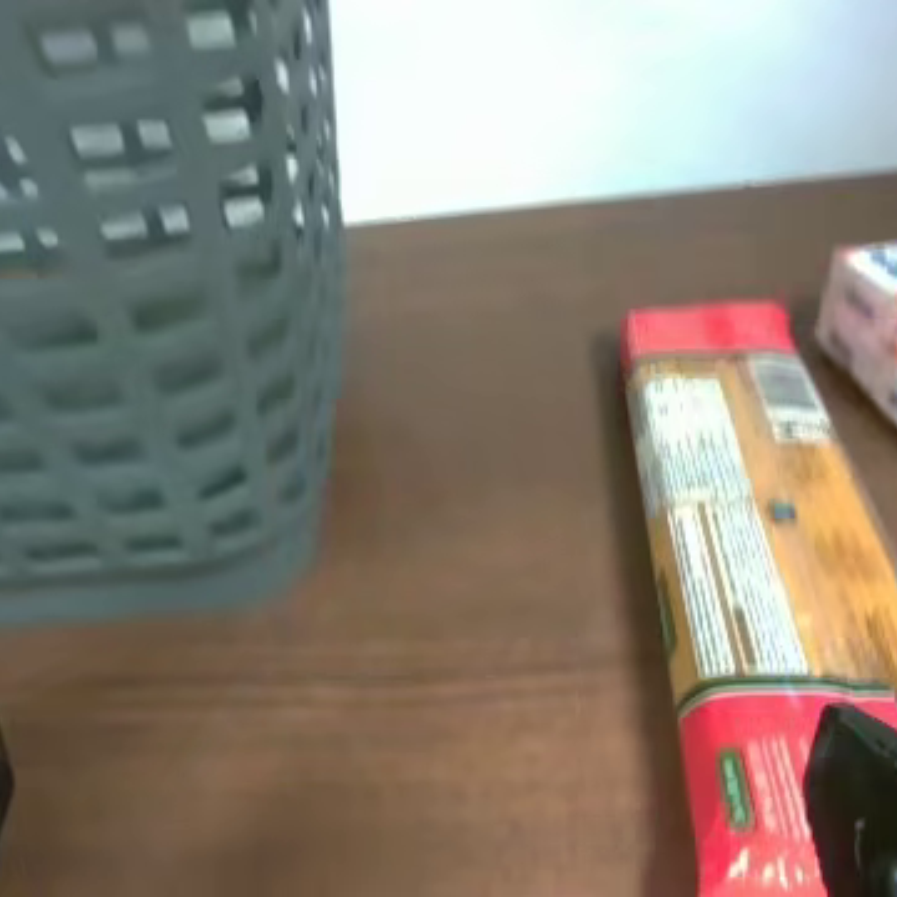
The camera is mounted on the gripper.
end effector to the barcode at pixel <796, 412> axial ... 24.8 centimetres
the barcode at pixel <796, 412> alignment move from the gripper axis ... Right: 16.3 centimetres, down: 5.8 centimetres
